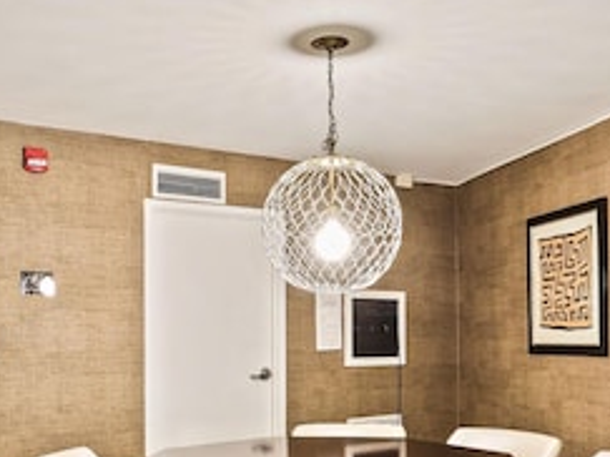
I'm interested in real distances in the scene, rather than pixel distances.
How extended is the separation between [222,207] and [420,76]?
1.66 metres

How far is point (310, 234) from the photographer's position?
141 inches

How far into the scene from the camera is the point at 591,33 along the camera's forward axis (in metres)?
3.35

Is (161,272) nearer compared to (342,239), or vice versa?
(342,239)

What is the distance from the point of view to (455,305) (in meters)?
5.81

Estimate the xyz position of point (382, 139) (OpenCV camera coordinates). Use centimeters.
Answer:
(46, -51, 486)

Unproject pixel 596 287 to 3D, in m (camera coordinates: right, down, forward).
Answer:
(1.61, 0.35, 4.39)

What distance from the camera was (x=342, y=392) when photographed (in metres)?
5.33

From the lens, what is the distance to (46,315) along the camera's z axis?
4279 millimetres

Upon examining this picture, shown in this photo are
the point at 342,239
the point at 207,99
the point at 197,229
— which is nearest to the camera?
the point at 342,239

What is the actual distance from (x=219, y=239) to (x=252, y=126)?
782 mm

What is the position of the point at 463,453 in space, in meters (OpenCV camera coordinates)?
(0.69, 0.99, 3.31)

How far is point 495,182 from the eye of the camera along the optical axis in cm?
550

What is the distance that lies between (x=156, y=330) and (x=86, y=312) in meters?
0.44

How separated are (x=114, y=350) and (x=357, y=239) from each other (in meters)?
1.86

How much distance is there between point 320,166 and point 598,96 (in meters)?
1.79

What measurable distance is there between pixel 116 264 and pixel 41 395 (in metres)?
0.87

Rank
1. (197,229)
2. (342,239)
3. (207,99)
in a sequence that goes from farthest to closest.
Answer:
(197,229), (207,99), (342,239)

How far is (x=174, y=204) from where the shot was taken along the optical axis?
478 cm

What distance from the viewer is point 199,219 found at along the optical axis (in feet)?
16.0

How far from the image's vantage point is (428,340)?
566cm

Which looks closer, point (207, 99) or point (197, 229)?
point (207, 99)
